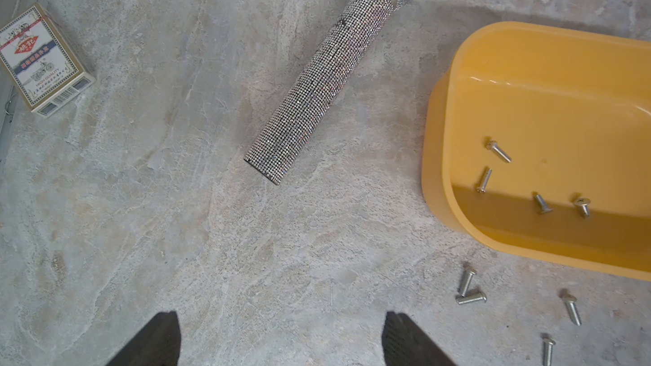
1. is the small card box over 3 centimeters wide
Answer yes or no.
Yes.
2. Give the 3D distance separating the small card box at (41, 59) and the rhinestone-covered microphone at (326, 70). Answer in centimetres. Roughly is fine. Reply in plain English.
They're about 26 centimeters apart.
3. Compute the depth of the small card box in camera coordinates. Answer in centimetres. Roughly is fine. Reply in plain English.
It's roughly 28 centimeters from the lens.
4. How long does the small card box measure from end to end in centimetres? Roughly is fine. Reply in plain English.
Around 9 centimeters long.
5. what is distance of the rhinestone-covered microphone to the camera
Answer in centimetres. Roughly is fine. Reply in plain English.
The rhinestone-covered microphone sits about 25 centimeters away.
